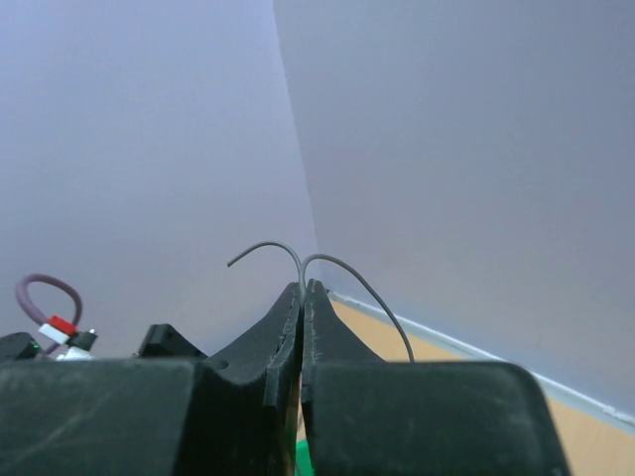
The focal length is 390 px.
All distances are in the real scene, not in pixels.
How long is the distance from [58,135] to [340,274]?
0.616m

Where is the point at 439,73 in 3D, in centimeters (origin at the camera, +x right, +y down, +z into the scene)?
(17.3, -24.1, 56.2)

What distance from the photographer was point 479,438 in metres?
0.030

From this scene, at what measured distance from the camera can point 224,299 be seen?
2.670ft

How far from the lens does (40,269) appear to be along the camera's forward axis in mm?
581

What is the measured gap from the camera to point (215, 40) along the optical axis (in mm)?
684

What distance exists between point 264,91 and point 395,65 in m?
0.281

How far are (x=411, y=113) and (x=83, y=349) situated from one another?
0.548 meters

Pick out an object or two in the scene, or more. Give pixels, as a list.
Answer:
- thin black wire (345, 265)

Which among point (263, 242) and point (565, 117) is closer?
point (565, 117)

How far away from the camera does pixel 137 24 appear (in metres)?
0.596

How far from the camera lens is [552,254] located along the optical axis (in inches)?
21.87

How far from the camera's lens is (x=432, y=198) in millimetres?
665

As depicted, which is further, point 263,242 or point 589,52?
point 263,242

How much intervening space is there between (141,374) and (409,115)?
650 millimetres

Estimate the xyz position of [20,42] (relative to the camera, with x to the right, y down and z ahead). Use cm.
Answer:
(-39.2, -26.1, 50.9)

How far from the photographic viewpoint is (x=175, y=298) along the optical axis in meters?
0.739

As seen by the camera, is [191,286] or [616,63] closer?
[616,63]
